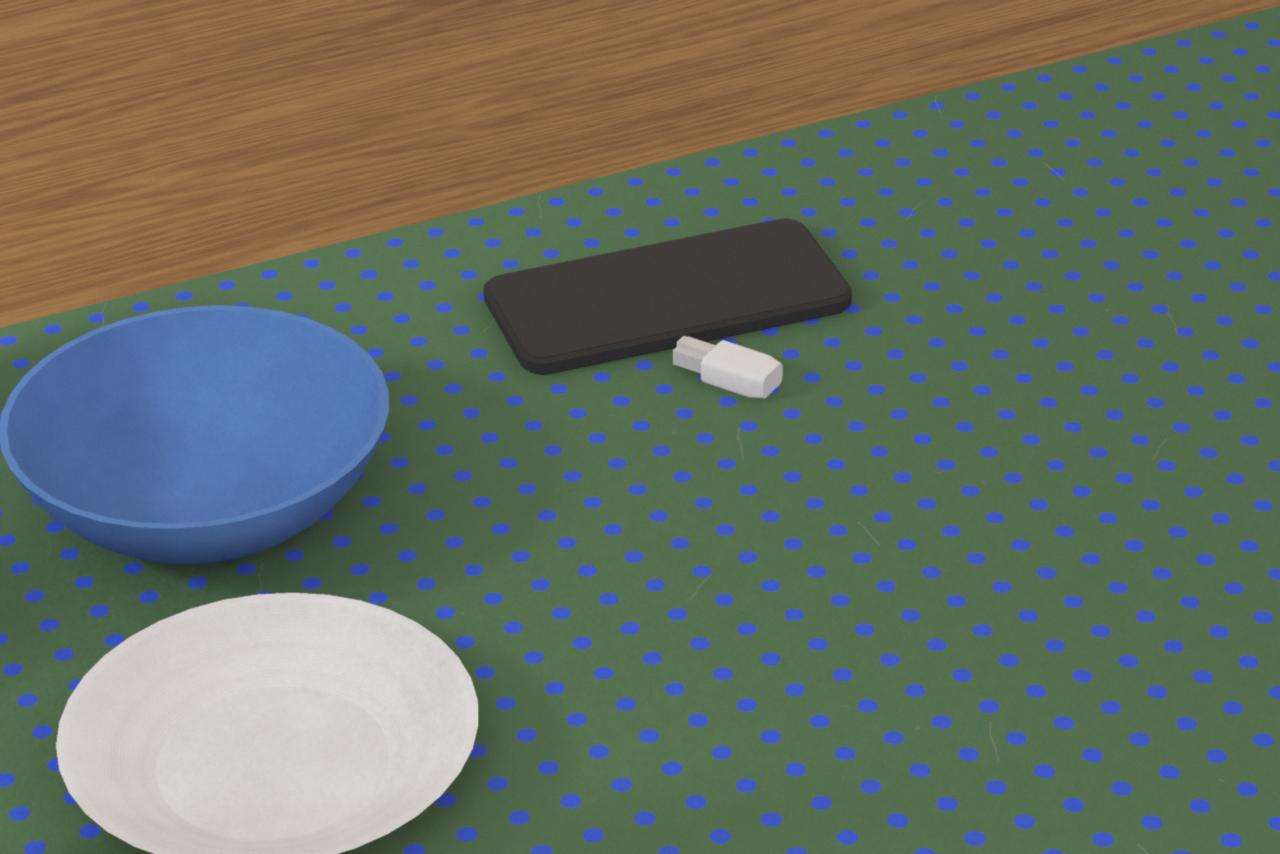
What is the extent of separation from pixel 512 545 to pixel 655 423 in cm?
9.4

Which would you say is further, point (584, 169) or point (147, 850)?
point (584, 169)

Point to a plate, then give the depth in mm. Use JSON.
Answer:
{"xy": [267, 727], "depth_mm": 1110}

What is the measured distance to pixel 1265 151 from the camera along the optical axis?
142.2 cm

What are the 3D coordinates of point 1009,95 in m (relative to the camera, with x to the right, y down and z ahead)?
(0.168, -0.151, 1.467)

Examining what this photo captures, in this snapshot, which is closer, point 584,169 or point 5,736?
point 5,736

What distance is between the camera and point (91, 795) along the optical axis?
1061 millimetres

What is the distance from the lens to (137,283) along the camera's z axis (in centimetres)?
259.7

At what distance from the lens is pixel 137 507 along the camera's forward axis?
3.987 feet

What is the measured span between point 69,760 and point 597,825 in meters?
0.18

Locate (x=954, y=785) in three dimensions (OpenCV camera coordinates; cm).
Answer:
(10.6, 12.0, 108.5)

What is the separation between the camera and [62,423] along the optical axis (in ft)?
4.02

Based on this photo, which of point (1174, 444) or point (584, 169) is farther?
point (584, 169)

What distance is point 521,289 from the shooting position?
132.6cm

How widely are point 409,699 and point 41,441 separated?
19.9 centimetres

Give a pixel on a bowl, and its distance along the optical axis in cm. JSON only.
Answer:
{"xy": [195, 430], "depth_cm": 125.1}

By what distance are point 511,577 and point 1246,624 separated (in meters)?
0.27

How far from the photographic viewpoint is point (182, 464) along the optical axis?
1237mm

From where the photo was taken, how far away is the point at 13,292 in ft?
8.50
